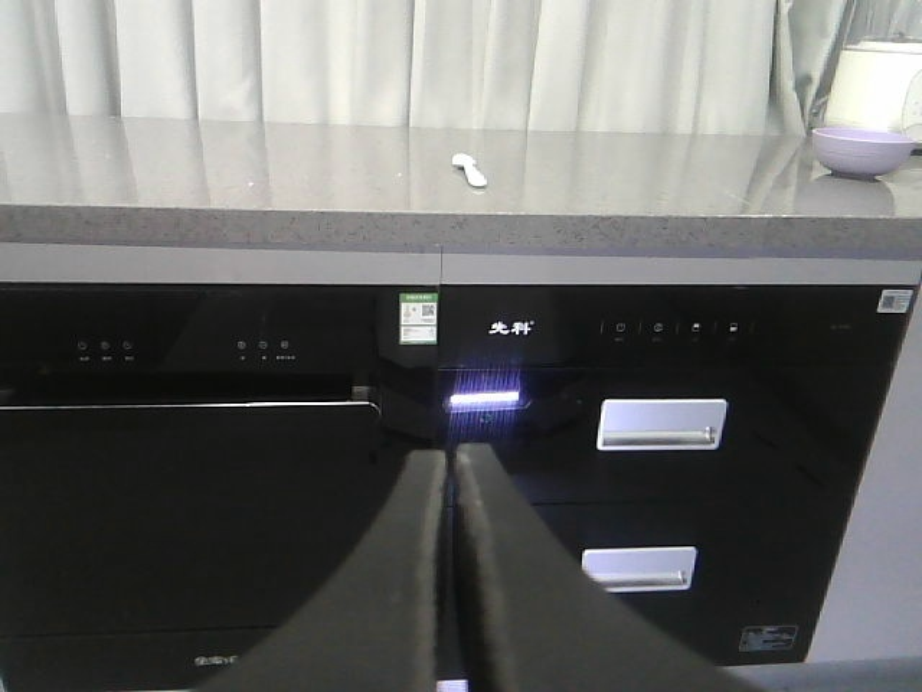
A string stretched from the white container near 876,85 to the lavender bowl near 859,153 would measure 34 centimeters.
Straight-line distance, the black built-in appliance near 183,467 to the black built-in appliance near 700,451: 65 centimeters.
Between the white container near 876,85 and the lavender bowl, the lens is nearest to the lavender bowl.
